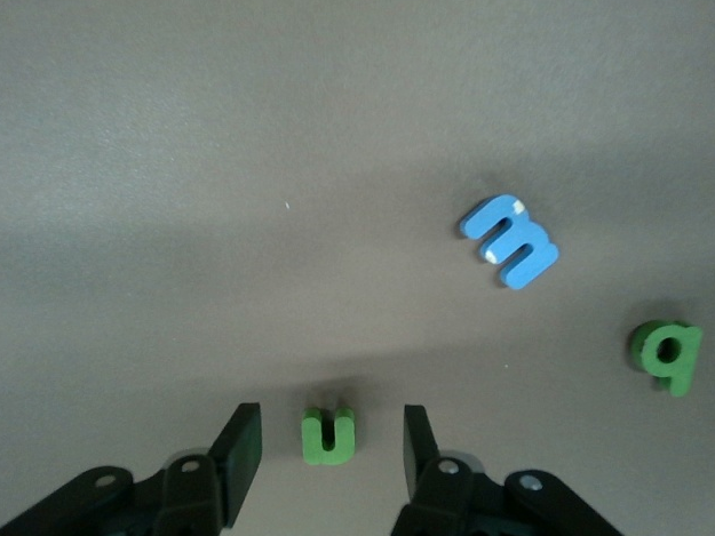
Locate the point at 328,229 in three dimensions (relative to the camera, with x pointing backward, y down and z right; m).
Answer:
(-0.177, -0.015, -0.011)

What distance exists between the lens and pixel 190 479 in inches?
4.26

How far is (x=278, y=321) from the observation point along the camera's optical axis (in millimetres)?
184

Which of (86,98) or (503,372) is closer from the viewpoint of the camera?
(86,98)

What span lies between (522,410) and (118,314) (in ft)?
0.584

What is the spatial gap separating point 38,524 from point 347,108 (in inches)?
5.95

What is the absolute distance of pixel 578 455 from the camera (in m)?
0.199

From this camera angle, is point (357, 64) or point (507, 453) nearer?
point (357, 64)

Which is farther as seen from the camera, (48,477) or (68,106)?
(48,477)

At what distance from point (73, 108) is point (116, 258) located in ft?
0.192

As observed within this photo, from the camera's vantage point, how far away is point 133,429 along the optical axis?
19.3 centimetres

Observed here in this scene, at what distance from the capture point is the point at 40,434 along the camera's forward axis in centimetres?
19.3

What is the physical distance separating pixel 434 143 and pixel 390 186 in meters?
0.023

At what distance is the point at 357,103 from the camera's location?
6.61 inches

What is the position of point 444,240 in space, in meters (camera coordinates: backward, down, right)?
(-0.179, -0.011, 0.035)

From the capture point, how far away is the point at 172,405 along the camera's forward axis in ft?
0.627

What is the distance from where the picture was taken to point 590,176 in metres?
0.175

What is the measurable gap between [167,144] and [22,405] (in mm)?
131

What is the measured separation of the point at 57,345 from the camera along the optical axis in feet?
0.607

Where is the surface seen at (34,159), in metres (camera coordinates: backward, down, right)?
(-0.170, -0.042, -0.124)

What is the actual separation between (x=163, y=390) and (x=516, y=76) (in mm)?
192
